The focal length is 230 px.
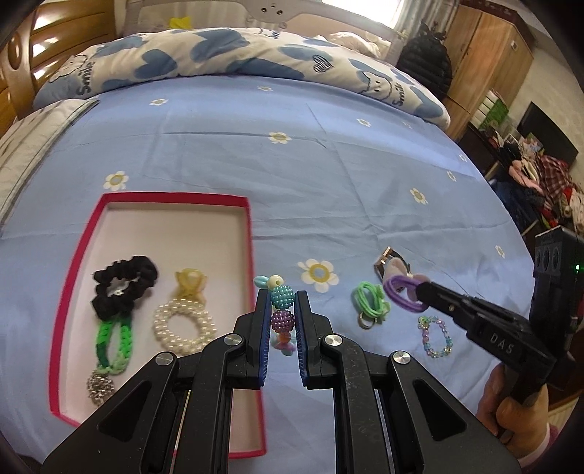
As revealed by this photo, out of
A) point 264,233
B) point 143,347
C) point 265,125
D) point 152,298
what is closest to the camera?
point 143,347

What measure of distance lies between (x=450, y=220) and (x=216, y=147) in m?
0.528

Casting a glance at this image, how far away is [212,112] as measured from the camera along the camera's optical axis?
44.4 cm

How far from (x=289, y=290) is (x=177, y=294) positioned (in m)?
0.147

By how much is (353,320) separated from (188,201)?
254 mm

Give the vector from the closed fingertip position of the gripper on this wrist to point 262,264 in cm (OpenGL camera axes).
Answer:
(-2.2, 0.7, -13.1)

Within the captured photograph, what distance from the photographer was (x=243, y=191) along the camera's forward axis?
12.73 inches

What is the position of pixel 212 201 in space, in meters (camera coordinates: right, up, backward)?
(-0.090, 0.050, -0.283)

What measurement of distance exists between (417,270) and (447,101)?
235.4 centimetres

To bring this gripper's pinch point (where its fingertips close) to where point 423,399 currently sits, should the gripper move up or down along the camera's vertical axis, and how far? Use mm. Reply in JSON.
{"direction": "down", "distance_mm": 18}

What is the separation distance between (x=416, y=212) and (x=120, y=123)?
0.681 m

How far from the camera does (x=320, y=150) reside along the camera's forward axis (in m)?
0.433

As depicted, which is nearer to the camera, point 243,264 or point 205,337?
point 205,337

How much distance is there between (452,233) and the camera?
1.284 ft

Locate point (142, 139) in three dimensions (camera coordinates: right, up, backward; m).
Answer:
(-0.275, 0.199, -0.349)

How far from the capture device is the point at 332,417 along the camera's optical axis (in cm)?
16.6

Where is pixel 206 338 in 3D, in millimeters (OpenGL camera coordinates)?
(-70, -91, -187)

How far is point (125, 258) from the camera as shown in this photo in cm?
22.0

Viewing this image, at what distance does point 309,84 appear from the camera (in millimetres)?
673

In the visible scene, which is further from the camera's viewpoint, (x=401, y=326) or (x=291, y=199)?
(x=291, y=199)

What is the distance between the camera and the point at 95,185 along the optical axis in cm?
26.7

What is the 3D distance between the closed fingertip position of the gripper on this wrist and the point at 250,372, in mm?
64

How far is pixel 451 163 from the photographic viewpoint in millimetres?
645

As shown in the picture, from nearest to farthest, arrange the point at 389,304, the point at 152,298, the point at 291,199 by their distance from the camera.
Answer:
the point at 152,298 < the point at 389,304 < the point at 291,199

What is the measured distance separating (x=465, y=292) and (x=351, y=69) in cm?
88.9

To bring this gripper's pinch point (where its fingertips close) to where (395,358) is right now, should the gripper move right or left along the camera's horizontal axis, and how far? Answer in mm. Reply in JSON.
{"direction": "right", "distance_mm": 40}

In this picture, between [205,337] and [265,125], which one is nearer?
[205,337]
